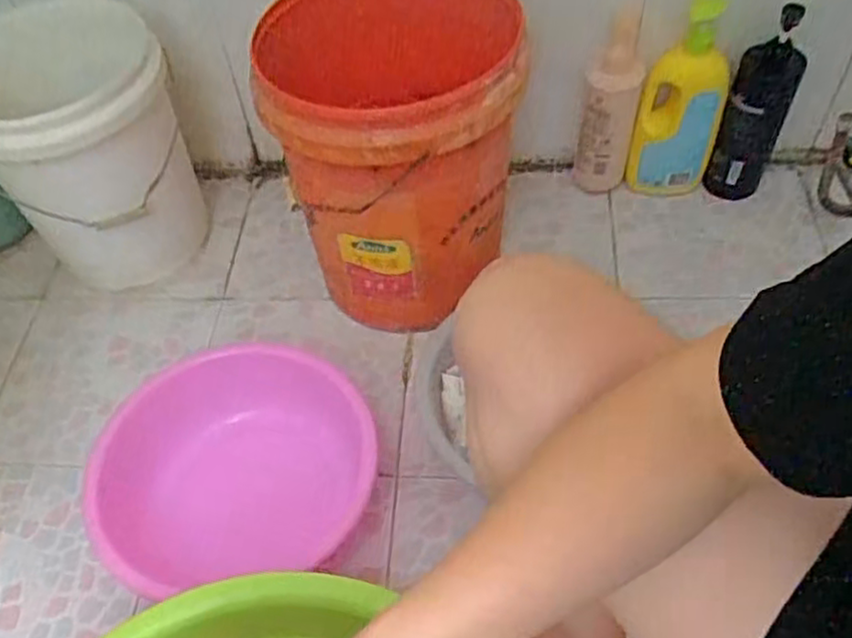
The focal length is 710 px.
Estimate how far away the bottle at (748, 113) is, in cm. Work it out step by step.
Edges: (796, 3), (719, 198)
Actual span ≈ 30.4 cm
Span in pixels = √((796 − 719)² + (198 − 3)²) = 210 px
Depth = focal length × actual span ÷ span in pixels = 710 × 30.4 ÷ 210 = 102.8 cm
